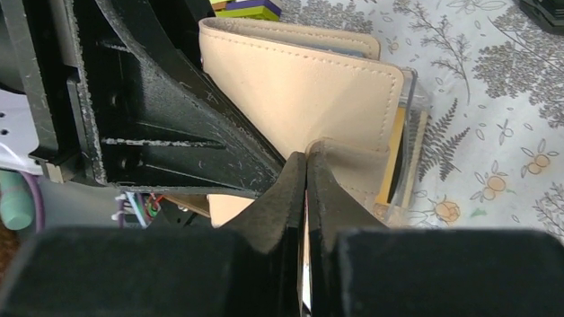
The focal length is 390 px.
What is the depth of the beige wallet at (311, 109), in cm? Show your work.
Real size ≈ 6.8 cm
Edges: (225, 92), (393, 126)
Apparent size = sqrt((393 - 225)^2 + (126 - 92)^2) = 171 px
Distance from the camera = focal length * real size / apparent size = 390 * 6.8 / 171 = 15.5 cm
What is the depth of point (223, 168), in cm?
16.4
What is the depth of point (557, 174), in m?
0.28
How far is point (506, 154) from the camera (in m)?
0.30
